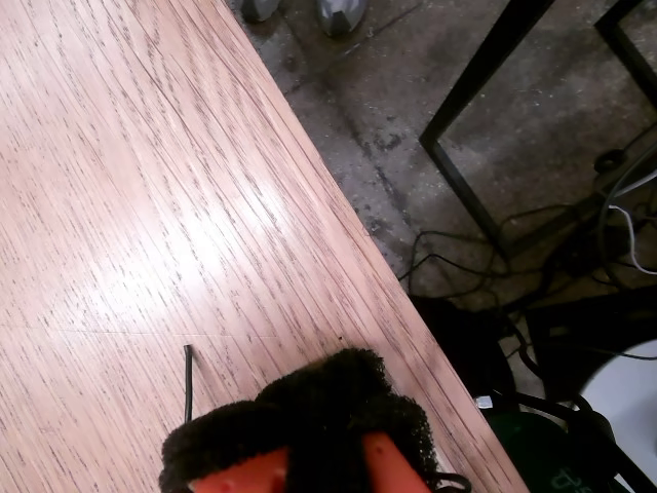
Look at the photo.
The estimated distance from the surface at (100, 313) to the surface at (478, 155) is 45.5 centimetres.
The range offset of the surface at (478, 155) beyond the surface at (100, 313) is 33.4 centimetres.
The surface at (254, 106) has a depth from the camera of 10.0 centimetres.
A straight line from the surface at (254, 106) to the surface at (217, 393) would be 8.2 centimetres long.
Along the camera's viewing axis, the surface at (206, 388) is 9.9 centimetres out.
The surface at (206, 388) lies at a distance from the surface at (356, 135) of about 40.7 centimetres.
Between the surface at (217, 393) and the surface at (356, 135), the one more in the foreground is the surface at (217, 393).
